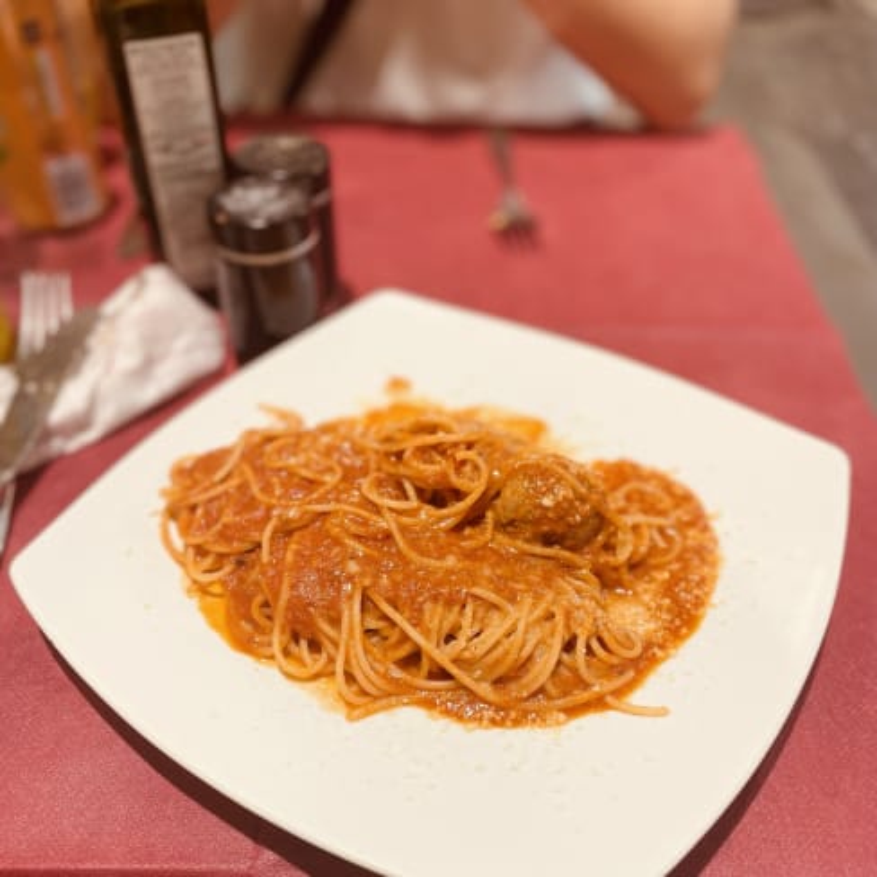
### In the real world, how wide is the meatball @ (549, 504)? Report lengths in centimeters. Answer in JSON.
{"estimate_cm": 4.1}

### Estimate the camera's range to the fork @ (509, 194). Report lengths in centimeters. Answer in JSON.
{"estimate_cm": 84.8}

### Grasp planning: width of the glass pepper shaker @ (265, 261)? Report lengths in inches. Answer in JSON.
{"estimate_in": 1.8}

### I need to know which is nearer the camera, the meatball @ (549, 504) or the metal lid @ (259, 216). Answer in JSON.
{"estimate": "meatball"}

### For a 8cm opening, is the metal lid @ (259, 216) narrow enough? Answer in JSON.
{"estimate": true}

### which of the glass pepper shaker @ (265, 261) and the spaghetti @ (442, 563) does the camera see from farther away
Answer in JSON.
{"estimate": "glass pepper shaker"}

